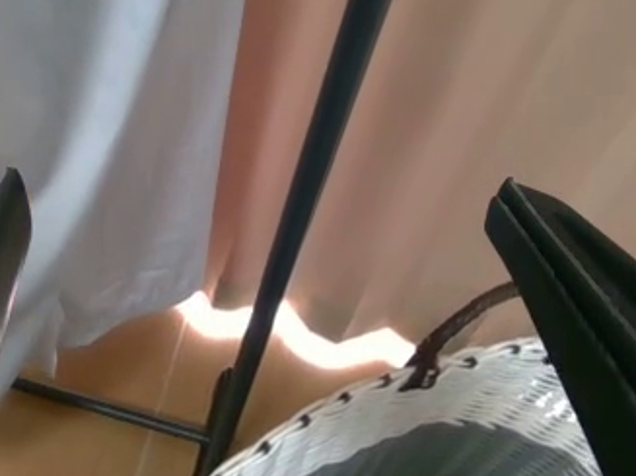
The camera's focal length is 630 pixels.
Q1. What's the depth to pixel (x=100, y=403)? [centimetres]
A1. 81.5 cm

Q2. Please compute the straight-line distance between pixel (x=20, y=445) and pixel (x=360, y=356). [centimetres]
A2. 51.3 cm

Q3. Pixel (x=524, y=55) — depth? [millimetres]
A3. 721 mm

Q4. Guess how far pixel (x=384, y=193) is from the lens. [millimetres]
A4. 875 mm

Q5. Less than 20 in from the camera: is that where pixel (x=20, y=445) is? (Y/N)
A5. N

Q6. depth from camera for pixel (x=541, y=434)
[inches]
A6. 24.4 in

